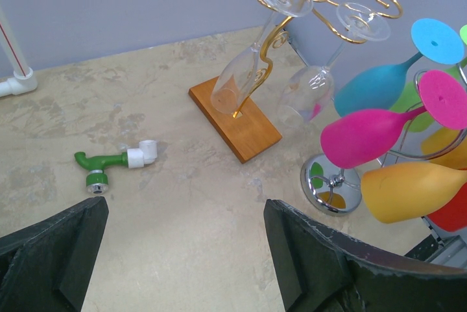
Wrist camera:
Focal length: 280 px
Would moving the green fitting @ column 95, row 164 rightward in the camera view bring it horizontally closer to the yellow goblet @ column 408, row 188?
yes
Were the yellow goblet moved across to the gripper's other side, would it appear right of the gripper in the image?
no
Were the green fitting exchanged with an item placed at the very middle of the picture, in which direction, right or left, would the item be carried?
left
